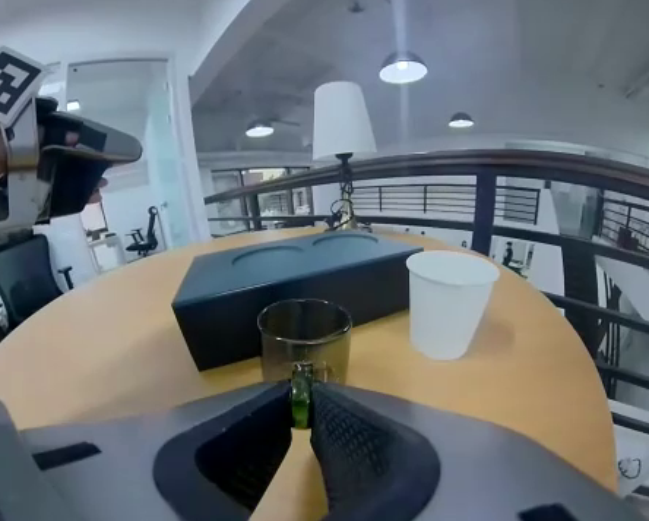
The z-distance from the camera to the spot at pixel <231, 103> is 370.0 cm.
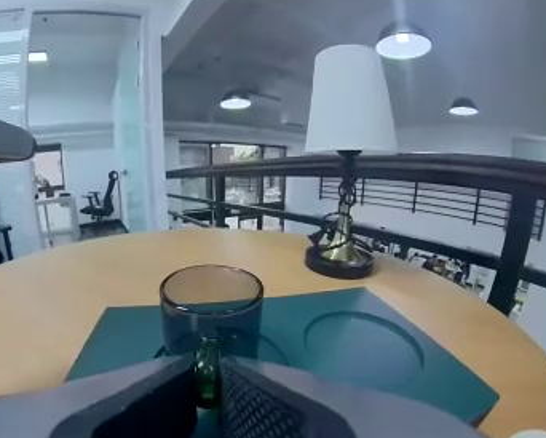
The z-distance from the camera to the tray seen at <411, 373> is 12.0 cm.
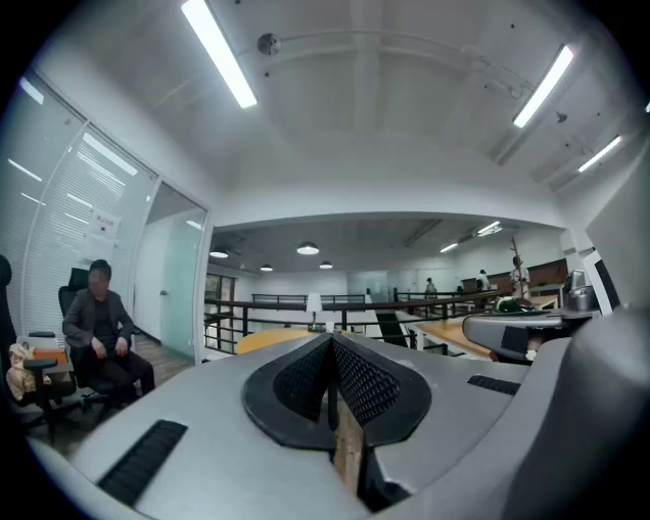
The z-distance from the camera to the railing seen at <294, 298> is 663.3 cm.
